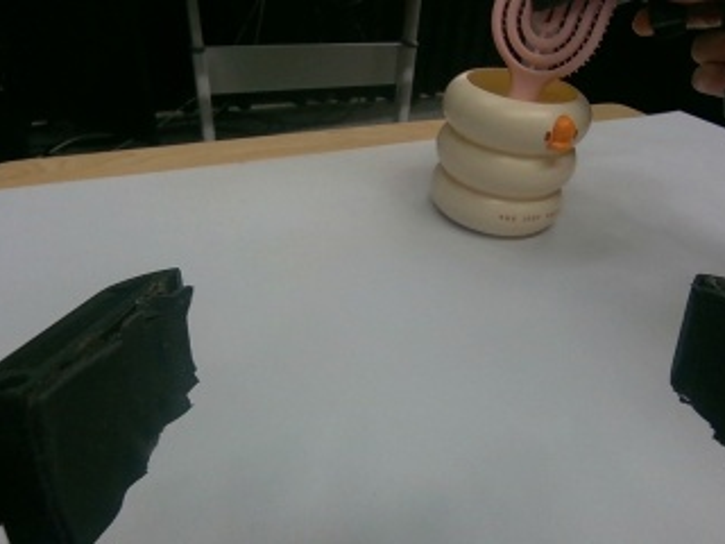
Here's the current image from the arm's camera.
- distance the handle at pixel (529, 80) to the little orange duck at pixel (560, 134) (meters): 0.05
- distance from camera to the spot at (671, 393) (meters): 0.25
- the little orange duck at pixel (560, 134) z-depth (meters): 0.31
